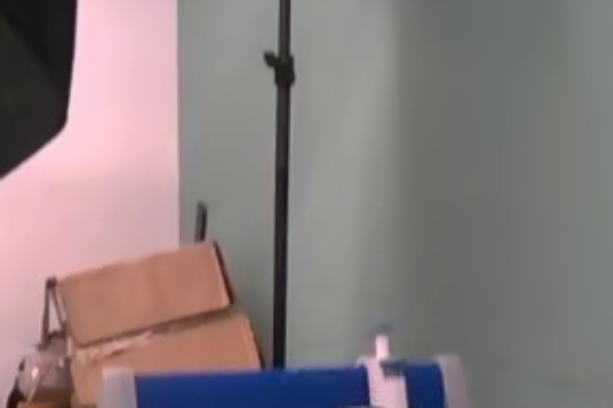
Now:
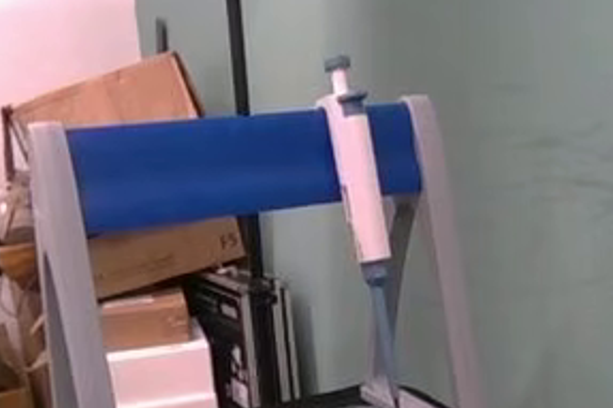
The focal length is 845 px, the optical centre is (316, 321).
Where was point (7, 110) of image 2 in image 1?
[52, 281]
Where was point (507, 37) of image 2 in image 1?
[529, 281]
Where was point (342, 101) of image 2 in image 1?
[383, 365]
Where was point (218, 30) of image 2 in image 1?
[256, 224]
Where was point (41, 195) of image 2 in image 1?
out of view
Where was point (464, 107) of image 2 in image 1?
[486, 336]
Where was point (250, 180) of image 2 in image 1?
out of view
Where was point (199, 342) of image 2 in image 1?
out of view
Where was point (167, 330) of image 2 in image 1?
out of view
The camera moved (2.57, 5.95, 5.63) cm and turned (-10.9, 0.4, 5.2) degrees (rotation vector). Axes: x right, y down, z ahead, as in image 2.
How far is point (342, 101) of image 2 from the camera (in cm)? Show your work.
In image 1: (383, 365)
Lens distortion: small
Without the rotation = (383, 365) rotated by (10.9, -0.4, -5.2) degrees = (374, 198)
Shift in y = 198 - 101 = 97 px
Pixels from centre = 198 - 321 = -123 px
Depth = (focal length · move down - pixels from centre · move ahead) / shift = (845 · 5.95 - (-123) · 5.63) / 97 = (5027.75 - (-692.49)) / 97 = 5720.24 / 97 = 59.0 cm
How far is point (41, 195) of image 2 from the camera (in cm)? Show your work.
In image 1: out of view, so can't triangulate
Depth ≈ 52.4 cm
